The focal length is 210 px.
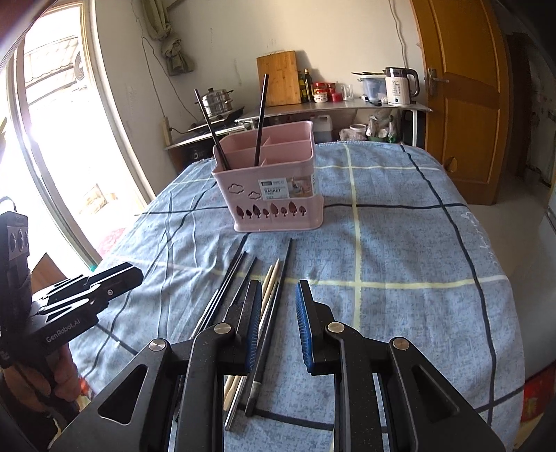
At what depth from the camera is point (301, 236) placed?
309 mm

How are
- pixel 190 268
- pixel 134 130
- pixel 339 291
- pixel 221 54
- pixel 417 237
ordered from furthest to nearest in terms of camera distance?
1. pixel 221 54
2. pixel 134 130
3. pixel 190 268
4. pixel 417 237
5. pixel 339 291

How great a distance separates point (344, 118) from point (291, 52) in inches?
25.71

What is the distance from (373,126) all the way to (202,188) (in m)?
1.30

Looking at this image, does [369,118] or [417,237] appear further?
[369,118]

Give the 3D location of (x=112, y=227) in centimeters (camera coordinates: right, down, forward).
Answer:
(-217.3, -7.9, 221.3)

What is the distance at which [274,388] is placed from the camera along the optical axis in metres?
0.16

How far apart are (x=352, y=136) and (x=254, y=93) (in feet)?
2.78

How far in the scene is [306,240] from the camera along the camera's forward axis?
11.87 inches

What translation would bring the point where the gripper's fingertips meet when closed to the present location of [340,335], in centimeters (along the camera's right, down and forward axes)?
(2.3, 0.2, -5.7)

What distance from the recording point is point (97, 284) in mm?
128

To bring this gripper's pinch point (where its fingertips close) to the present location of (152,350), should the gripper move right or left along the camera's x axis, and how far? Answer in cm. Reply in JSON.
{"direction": "left", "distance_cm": 4.7}

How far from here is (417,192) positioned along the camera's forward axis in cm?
32.7

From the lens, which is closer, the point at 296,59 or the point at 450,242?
the point at 450,242

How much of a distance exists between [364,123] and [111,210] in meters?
3.68

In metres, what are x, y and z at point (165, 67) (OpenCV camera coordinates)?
(-0.914, -1.367, 1.186)

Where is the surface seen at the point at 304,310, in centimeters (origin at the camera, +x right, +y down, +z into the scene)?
(1.3, 3.5, 9.2)

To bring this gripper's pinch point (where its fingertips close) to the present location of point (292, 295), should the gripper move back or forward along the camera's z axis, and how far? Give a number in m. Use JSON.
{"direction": "forward", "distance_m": 0.110}

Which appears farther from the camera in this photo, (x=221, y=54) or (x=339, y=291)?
(x=221, y=54)

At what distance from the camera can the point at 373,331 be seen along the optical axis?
0.18 meters

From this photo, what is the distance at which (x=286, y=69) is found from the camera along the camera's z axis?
1.22 metres

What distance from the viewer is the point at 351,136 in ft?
4.44

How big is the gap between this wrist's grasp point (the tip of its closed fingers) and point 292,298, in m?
0.11

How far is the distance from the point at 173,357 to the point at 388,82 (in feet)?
4.50

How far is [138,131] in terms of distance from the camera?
116.2 cm

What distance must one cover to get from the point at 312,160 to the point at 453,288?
238mm

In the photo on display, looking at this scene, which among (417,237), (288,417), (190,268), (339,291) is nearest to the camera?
(288,417)
